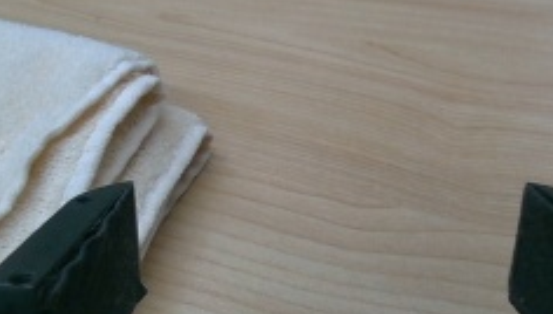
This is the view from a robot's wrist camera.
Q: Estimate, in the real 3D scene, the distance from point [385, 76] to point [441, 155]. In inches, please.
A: 2.1 inches
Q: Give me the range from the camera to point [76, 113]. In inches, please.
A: 6.2 inches
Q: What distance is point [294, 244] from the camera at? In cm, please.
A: 17.2 centimetres
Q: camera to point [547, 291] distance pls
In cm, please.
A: 8.4 centimetres
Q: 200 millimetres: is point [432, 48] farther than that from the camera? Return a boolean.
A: true
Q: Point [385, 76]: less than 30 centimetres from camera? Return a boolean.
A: true
